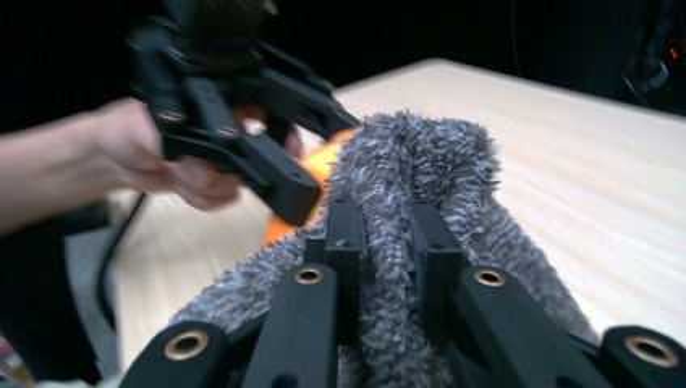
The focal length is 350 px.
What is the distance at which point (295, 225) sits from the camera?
0.145 m

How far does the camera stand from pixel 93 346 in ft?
1.321

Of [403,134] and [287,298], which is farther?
[403,134]

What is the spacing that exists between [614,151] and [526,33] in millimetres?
1336

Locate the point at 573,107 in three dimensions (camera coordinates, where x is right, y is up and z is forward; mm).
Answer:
(306, 115, 464)

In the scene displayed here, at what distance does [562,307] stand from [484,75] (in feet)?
1.930

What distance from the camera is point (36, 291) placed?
356 mm

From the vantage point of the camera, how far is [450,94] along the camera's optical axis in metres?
0.545

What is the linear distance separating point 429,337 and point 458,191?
4.2 cm

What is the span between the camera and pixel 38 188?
0.868 feet

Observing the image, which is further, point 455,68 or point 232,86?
point 455,68

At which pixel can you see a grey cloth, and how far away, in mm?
[419,162], 101 mm

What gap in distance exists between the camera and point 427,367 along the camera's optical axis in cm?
7.4

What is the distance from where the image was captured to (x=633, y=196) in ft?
1.019

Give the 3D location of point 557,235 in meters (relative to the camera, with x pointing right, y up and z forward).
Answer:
(0.175, -0.034, 0.285)

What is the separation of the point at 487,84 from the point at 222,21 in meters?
0.482

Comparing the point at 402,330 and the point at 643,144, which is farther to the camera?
the point at 643,144

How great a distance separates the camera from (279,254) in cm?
9.0
